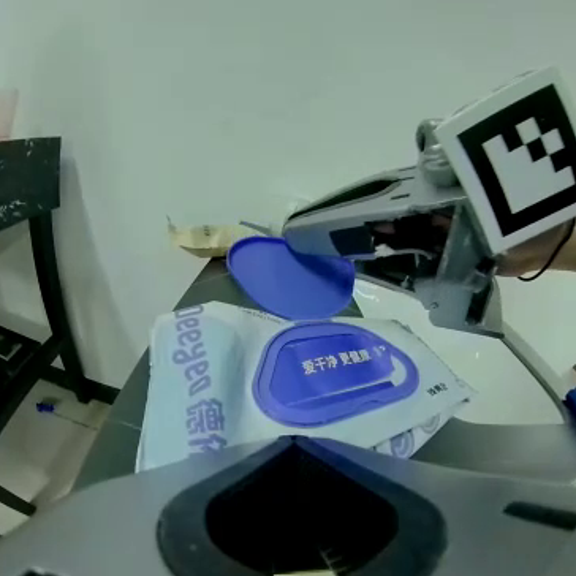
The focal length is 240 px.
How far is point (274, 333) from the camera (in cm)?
14.1
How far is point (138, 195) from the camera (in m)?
0.388
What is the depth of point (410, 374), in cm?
14.1
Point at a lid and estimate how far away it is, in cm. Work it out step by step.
Position in the image: (290, 285)
Edges: (229, 261), (349, 299)
Span in pixels = √((349 - 229)² + (299 - 261)²) = 126 px
True span ≈ 10.1 cm
Distance from the camera = focal length × true span / span in pixels = 240 × 10.1 / 126 = 19.2 cm
